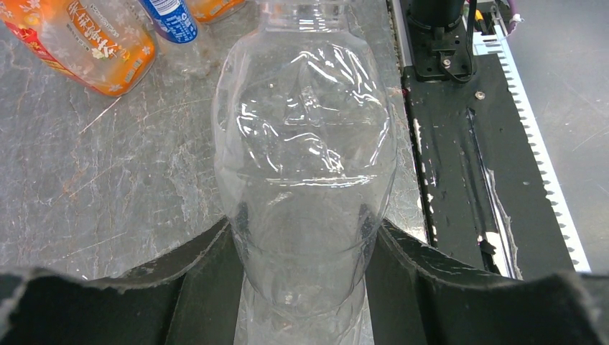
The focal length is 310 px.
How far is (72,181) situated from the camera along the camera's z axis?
366 millimetres

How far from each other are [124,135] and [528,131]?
470 mm

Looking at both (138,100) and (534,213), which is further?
(138,100)

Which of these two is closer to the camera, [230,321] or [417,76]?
[230,321]

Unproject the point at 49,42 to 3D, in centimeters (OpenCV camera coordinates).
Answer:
(-26.9, -13.6, 31.9)

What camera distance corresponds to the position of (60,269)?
0.322 m

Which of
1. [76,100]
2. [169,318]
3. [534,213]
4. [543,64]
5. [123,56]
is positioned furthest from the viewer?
[76,100]

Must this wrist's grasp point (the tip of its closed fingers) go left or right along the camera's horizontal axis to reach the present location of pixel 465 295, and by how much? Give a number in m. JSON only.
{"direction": "right", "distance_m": 0.027}

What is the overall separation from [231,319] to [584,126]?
0.395 metres

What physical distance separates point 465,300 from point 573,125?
381mm

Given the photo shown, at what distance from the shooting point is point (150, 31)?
44.8cm

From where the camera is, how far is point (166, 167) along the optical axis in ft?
1.181

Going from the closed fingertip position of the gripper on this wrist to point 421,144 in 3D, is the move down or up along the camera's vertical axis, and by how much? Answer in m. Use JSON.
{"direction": "up", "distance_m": 0.051}

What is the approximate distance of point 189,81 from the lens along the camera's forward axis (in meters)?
0.412

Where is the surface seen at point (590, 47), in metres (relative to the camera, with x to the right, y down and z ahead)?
(0.331, -0.148, 0.362)

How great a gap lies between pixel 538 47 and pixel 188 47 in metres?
0.420

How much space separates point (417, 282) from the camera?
0.072 meters

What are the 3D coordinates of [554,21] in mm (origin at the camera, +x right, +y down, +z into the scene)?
(307, -191, 386)

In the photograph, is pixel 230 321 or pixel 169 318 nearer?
pixel 169 318

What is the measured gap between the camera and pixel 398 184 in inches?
12.66

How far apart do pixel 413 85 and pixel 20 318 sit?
389 millimetres

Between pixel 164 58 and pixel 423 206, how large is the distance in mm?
394

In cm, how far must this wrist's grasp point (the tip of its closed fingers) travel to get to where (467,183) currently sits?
23.1

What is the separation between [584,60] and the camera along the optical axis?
357 mm

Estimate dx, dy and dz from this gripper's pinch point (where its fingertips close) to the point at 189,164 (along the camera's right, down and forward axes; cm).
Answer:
(-13.6, -2.9, 20.9)

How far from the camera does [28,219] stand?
0.351m

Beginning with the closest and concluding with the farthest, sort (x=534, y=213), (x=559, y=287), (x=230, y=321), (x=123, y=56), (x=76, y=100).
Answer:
(x=559, y=287), (x=230, y=321), (x=534, y=213), (x=123, y=56), (x=76, y=100)
